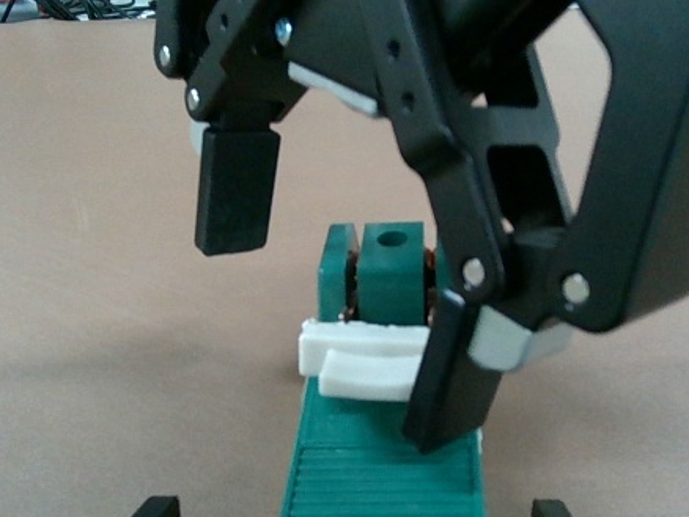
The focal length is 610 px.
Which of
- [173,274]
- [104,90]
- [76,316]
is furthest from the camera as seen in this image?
[104,90]

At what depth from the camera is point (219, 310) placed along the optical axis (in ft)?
0.778

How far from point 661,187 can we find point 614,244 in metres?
0.010

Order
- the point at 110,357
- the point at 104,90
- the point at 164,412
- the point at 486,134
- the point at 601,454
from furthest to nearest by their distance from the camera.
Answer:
the point at 104,90
the point at 110,357
the point at 164,412
the point at 601,454
the point at 486,134

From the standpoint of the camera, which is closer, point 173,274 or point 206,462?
point 206,462

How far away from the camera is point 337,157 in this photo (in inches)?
13.91

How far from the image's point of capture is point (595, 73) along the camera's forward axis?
0.465m

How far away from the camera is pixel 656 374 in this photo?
0.190 meters

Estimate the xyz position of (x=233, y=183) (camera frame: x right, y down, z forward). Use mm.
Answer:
(-31, -21, 176)

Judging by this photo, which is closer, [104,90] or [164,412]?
[164,412]

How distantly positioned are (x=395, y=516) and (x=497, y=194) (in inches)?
2.84

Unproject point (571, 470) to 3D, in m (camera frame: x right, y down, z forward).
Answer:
(0.063, 0.059, 0.161)

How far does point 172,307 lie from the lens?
240 mm

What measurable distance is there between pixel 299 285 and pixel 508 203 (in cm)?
12.8

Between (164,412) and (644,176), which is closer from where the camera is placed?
(644,176)

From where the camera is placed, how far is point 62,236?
29.3cm

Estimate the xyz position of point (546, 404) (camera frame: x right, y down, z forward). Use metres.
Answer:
(0.063, 0.046, 0.183)

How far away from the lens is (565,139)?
361 millimetres

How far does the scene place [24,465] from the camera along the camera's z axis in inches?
7.02

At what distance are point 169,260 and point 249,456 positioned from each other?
0.395 feet

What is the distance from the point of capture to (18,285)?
260mm

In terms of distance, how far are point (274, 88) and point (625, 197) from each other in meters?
0.103

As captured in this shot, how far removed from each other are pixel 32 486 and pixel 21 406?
36 millimetres
